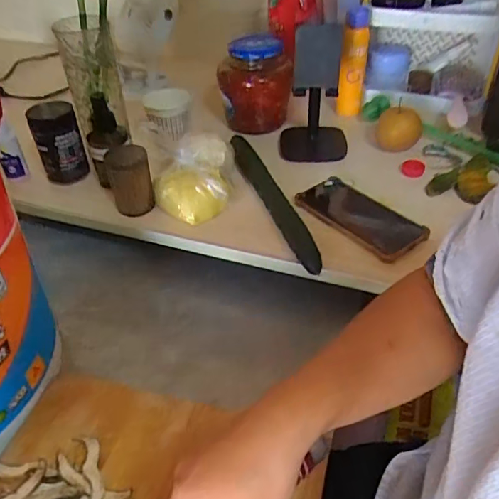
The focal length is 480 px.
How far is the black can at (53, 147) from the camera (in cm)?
69.9
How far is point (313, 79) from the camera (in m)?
0.662
